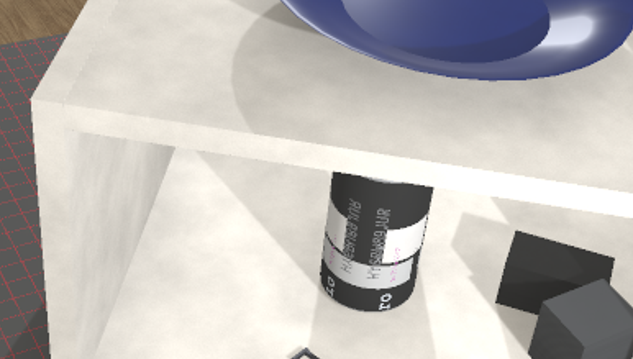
is the block at column 546, row 271 closer than 61 cm to the camera
Return a boolean.
=> False
Give me the range from the camera to the can at column 373, row 241. (in cm) Tell me briefly.
=> Estimated at 75.6 cm.
Estimate how far from the lens point column 471, row 159 is. (in cm) Tell me briefly.
=> Its depth is about 58.8 cm.
For this image, determine the depth of point column 110, row 345. (in cm) Tell me briefly.
=> Point column 110, row 345 sits about 76.1 cm away.
Of point column 368, row 207 and point column 563, row 230, which is a longer way from the camera? Tell me briefly.
=> Farther: point column 563, row 230
How far away from the viewer does point column 437, row 256 sit? (in cm) Tell me briefly.
=> Depth: 85.1 cm.
Give me the range from the camera to point column 322, row 215. (in cm) Tell me briefly.
=> I'd estimate 87.5 cm.
